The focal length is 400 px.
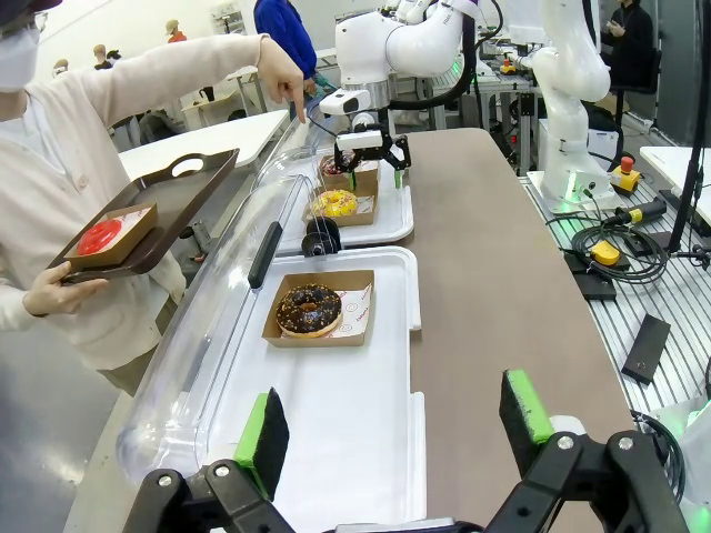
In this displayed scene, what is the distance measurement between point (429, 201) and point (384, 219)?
11.0cm

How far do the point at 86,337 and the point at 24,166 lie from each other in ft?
1.042

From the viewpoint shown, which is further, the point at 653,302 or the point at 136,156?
the point at 136,156

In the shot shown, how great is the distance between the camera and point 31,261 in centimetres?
49.5

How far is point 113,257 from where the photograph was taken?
0.446m

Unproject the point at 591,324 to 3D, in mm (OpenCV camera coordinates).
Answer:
(321, 71, 478)

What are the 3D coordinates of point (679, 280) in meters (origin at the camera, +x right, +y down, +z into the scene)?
(0.701, 0.017, 0.670)

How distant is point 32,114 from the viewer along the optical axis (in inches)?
18.25

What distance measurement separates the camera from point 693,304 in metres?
0.614

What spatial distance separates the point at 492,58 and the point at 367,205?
2439 millimetres

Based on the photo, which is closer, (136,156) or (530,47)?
(136,156)

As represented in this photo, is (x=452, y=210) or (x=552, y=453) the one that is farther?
(x=452, y=210)

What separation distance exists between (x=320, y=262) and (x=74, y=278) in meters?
0.374

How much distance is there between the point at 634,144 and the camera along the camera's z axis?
276.4 cm

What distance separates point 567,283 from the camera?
54.5cm

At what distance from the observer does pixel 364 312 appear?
556 millimetres

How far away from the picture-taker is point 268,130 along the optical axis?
4.723 feet

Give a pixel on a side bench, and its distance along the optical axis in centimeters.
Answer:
(618, 339), 61.1 centimeters
